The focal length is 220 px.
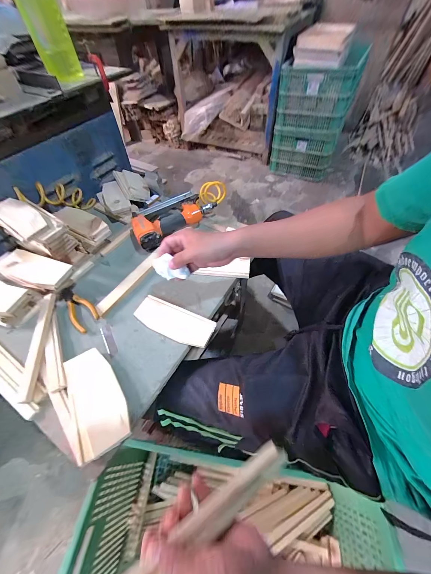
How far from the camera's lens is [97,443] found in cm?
35.7

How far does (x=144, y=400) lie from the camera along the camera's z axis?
41.5 centimetres

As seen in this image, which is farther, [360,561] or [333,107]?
[333,107]

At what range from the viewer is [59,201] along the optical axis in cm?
73.3

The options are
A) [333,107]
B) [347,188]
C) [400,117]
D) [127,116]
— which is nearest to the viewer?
[333,107]

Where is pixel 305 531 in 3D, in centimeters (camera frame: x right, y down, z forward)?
(24.1, 65.1, 59.2)

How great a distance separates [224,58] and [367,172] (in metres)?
1.548

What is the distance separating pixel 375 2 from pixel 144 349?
2408 millimetres

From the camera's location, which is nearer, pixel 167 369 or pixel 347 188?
pixel 167 369

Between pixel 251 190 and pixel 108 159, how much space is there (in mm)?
1063

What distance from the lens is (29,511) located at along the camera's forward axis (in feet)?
2.262

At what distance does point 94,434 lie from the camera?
0.368 m

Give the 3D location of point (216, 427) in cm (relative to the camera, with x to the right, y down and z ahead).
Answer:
(0.1, 25.5, 40.4)

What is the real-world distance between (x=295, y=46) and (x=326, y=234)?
4.940 feet

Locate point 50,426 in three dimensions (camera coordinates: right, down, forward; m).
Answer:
(-0.294, 0.250, 0.396)

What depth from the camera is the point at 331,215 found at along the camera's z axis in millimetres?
375

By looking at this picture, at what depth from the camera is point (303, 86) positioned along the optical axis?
1256 millimetres

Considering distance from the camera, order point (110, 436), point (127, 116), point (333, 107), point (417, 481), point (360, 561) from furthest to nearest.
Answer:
point (127, 116)
point (333, 107)
point (360, 561)
point (110, 436)
point (417, 481)

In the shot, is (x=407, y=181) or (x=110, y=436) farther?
(x=110, y=436)

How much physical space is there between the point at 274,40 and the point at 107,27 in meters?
1.228

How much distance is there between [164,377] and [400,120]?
248.3cm

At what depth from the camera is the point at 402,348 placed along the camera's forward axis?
285 millimetres

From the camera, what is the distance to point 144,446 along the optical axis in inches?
20.06
